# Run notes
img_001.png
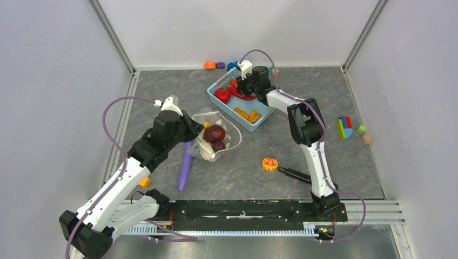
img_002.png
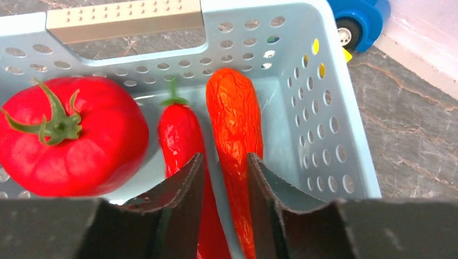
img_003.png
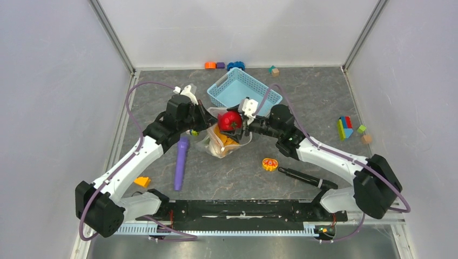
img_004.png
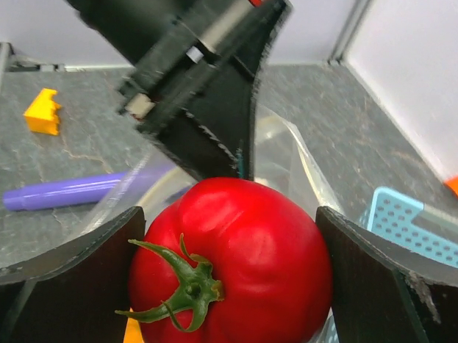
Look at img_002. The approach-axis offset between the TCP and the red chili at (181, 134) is 0.014 metres.
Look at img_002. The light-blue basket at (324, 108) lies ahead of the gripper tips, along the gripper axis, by 0.011 metres.
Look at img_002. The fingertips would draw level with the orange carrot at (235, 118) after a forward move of 0.020 metres.
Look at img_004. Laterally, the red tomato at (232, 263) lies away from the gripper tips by 0.001 metres to the right.
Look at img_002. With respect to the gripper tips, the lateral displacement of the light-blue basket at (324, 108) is 0.056 metres to the right.
